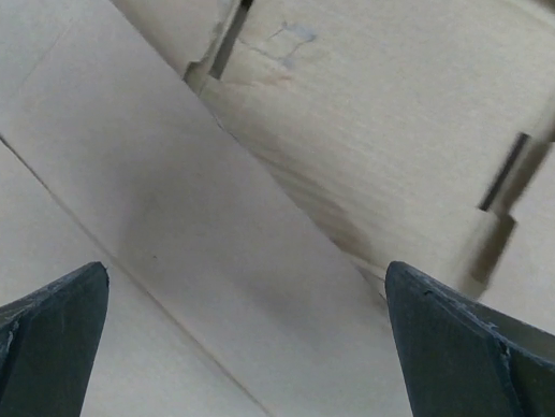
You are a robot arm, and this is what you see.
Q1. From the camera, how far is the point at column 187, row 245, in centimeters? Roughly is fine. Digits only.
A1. 17

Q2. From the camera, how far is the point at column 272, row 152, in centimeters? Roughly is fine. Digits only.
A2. 16

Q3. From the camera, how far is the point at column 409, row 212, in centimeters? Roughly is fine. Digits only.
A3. 16

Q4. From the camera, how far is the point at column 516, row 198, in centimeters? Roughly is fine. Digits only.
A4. 17

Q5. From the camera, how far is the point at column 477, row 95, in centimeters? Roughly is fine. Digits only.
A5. 16

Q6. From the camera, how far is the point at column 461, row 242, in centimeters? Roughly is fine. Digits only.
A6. 16

